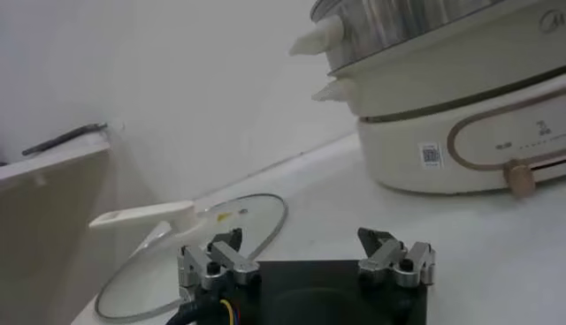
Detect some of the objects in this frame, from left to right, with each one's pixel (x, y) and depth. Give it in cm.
glass pot lid: [146, 287]; 37.0 cm
glass pot lid: [373, 27]; 24.8 cm
white electric cooker: [447, 96]; 23.6 cm

